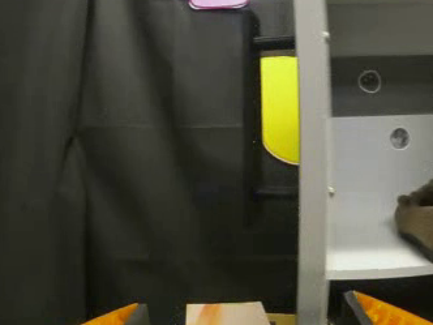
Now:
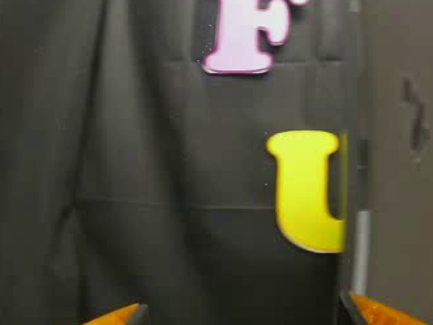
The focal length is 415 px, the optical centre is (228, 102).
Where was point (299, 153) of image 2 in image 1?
[274, 76]
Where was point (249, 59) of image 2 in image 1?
out of view
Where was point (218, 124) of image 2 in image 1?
[203, 54]
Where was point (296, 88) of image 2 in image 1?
[271, 19]
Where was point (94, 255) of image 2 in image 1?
[96, 176]
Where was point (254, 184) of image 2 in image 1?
[236, 105]
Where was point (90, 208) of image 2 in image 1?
[91, 137]
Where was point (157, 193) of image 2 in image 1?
[150, 119]
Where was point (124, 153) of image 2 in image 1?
[119, 85]
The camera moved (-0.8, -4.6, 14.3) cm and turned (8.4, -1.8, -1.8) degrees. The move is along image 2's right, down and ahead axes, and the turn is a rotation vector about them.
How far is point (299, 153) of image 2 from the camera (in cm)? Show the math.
Match in image 1: (274, 76)
Lens distortion: too large to triangulate
Depth: about 103.9 cm
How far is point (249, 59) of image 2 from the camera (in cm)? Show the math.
Match in image 1: out of view, so can't triangulate
Depth: about 120.3 cm
